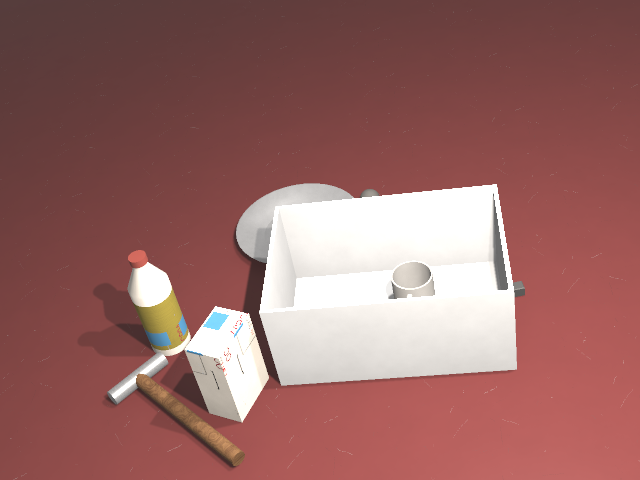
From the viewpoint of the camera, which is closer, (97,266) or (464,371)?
(464,371)

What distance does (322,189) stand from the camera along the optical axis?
5.862ft

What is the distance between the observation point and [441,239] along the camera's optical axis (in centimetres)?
153.9

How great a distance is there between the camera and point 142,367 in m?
1.479

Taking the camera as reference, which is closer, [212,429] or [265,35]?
[212,429]

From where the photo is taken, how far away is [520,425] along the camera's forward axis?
1294mm

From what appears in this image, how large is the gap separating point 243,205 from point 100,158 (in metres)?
0.446

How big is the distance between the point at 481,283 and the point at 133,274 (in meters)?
0.597

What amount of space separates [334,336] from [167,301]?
11.97 inches

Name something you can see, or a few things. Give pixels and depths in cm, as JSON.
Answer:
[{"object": "bottle", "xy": [157, 306], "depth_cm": 145.2}, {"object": "box", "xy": [227, 363], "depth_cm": 131.4}]

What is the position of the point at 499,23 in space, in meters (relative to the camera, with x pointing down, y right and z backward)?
(-0.553, 0.459, -2.229)

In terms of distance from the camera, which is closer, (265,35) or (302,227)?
(302,227)

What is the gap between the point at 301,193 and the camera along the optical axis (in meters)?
1.795

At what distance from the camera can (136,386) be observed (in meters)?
1.467

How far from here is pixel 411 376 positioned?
4.590 feet

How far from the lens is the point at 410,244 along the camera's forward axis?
1.550m

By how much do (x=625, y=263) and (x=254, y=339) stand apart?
656 mm

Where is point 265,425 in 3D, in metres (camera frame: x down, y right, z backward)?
(0.292, -0.086, -1.375)
